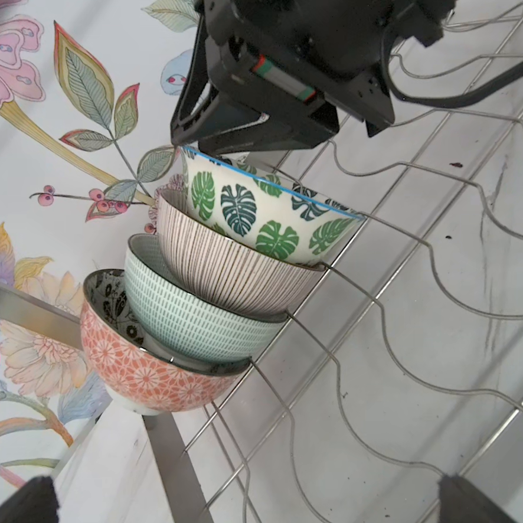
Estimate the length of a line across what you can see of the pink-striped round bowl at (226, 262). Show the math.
Real span ~ 9.4 cm
Edge pixels: (156, 225), (301, 302)
Apparent span = sqrt((301 - 156)**2 + (302 - 225)**2) = 164 px
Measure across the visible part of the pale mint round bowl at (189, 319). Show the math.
Real span ~ 9.1 cm
Edge pixels: (124, 268), (260, 351)
Apparent span = sqrt((260 - 124)**2 + (351 - 268)**2) = 159 px
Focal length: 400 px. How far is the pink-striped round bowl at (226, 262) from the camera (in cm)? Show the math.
Distance from the camera = focal length * real span / apparent span = 400 * 9.4 / 164 = 22.9 cm
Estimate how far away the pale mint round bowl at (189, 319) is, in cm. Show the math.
Distance from the camera = focal length * real span / apparent span = 400 * 9.1 / 159 = 22.9 cm
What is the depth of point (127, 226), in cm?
43.1
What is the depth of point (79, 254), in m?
0.42
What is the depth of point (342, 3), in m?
0.14
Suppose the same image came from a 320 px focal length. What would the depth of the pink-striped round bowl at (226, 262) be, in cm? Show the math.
Distance from the camera = focal length * real span / apparent span = 320 * 9.4 / 164 = 18.3 cm
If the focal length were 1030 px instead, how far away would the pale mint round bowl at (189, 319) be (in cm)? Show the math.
Distance from the camera = focal length * real span / apparent span = 1030 * 9.1 / 159 = 58.9 cm
